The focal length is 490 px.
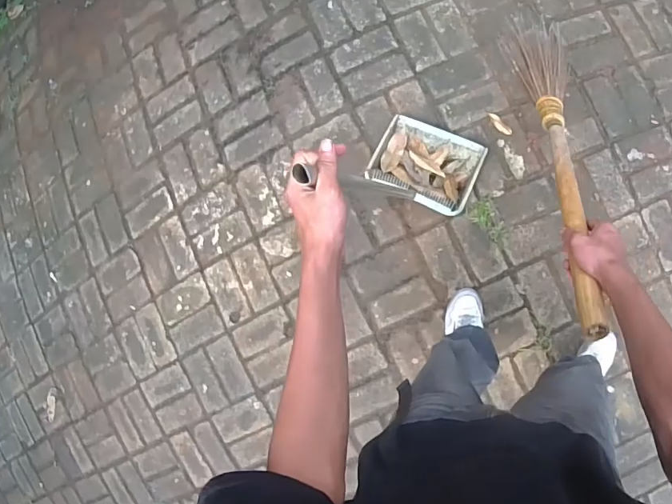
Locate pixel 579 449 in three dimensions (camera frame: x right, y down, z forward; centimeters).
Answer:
(22.3, 18.3, 39.1)

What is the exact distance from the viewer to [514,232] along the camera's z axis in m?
1.316

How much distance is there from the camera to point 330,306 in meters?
0.479

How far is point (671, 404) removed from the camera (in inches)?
13.75

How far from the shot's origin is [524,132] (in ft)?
4.270

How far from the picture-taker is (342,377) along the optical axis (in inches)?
17.81

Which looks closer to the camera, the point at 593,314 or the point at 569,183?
the point at 593,314

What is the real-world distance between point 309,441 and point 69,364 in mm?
1698

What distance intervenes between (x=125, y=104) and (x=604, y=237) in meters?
1.672

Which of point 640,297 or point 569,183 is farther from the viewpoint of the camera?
point 569,183

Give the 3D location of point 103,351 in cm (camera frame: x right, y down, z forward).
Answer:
(-87.2, 32.5, 164.1)

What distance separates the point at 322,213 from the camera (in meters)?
0.503

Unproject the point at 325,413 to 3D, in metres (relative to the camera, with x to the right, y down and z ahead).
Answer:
(-0.013, 0.142, 0.423)

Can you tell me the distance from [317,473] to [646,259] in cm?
123.0

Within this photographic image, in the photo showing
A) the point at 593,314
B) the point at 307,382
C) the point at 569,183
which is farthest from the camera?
the point at 569,183

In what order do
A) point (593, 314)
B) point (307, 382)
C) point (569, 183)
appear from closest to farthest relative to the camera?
point (307, 382), point (593, 314), point (569, 183)

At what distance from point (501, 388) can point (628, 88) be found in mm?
998

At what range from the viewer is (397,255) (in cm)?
140.5

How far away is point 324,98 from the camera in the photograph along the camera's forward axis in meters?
1.455

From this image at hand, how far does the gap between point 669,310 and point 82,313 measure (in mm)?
2011

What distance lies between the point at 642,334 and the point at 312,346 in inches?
13.07

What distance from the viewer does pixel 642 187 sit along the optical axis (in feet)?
4.036
